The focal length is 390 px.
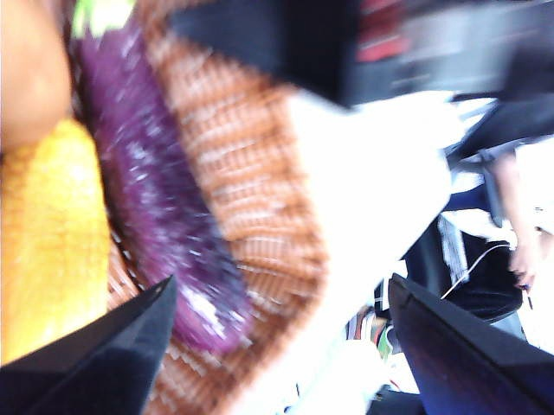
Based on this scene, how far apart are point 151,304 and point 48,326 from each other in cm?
10.3

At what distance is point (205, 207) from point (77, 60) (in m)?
0.098

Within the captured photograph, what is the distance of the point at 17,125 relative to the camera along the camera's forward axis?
6.68 inches

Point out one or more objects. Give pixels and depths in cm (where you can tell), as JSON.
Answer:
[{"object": "yellow vegetable", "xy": [43, 251], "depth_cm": 17.1}, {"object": "eggplant", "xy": [165, 225]}]

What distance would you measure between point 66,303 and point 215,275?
6.4 cm

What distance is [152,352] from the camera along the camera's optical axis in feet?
0.315

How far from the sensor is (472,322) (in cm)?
8.2

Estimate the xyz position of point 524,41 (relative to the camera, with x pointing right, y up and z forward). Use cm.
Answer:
(8.6, 6.0, 14.1)

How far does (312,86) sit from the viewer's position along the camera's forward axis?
0.144 meters

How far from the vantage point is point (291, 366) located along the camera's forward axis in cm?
13.7

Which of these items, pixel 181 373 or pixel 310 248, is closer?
pixel 181 373

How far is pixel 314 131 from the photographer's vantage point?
16.5 cm

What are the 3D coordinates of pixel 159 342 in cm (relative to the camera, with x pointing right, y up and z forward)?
(-3.2, -3.4, 10.1)

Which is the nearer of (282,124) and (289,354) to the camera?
(289,354)

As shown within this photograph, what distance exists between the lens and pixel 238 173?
0.173 meters

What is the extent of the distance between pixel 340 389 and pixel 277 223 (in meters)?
0.107

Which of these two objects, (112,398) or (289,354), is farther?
(289,354)

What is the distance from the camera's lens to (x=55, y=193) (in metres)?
0.177
